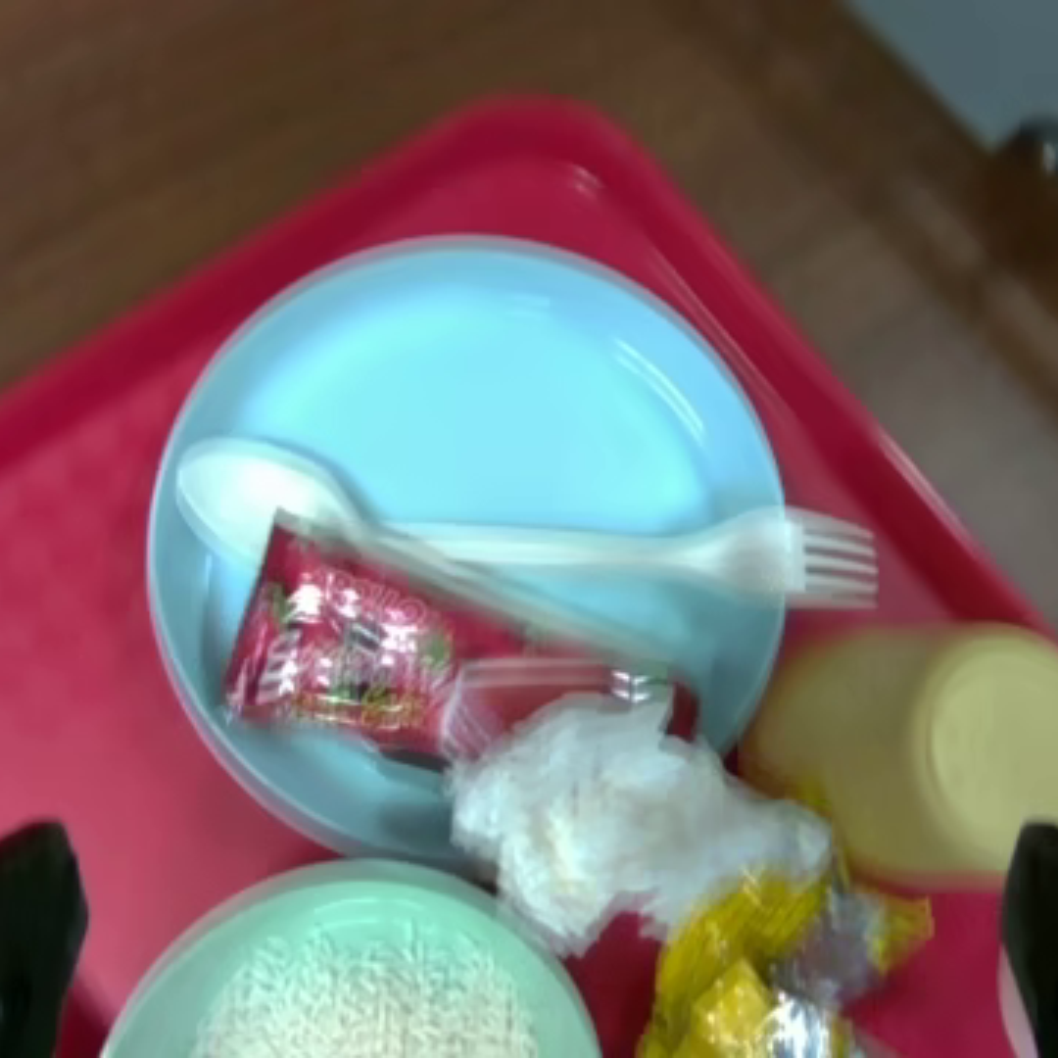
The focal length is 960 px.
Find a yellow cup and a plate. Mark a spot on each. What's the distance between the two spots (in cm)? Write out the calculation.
Yellow cup: pixel (938, 724), depth ≈ 21.5 cm
Plate: pixel (495, 383), depth ≈ 30.5 cm
Gap in the image plane ≈ 13.9 cm
Depth gap = 30.5 - 21.5 = 9.0 cm
Total distance = √(gap in the image plane² + depth gap²) = √(13.9² + 9.0²) = 16.6 cm
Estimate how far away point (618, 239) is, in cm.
32.8
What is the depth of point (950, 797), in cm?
21.2
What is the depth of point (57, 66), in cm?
31.6
